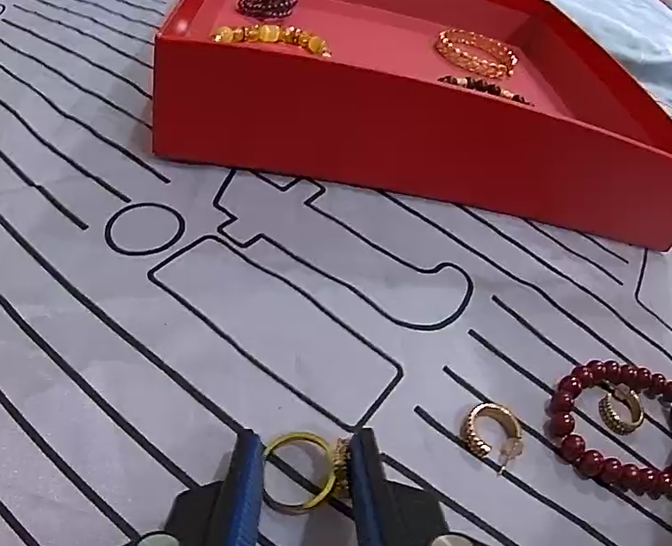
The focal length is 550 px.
Find the depth of pixel <624, 73>.
Roughly 10.8 inches
Measure pixel <670, 150> to pixel <303, 1>, straight line.
Roughly 10.0 inches
Along the viewing direction, how far away is pixel <670, 150>?
Roughly 9.2 inches
Let me check the distance from pixel <624, 73> to pixel <272, 313>.
Roughly 10.2 inches
camera to pixel <61, 87> longer than camera to pixel <480, 1>? Reply YES or NO.
NO
What distance is pixel <272, 313> from the camera at?
Roughly 6.2 inches
Pixel <480, 1> to pixel <61, 87>, how far?
Roughly 11.9 inches
Guess how far pixel <97, 134> is from the lens.
Roughly 7.7 inches
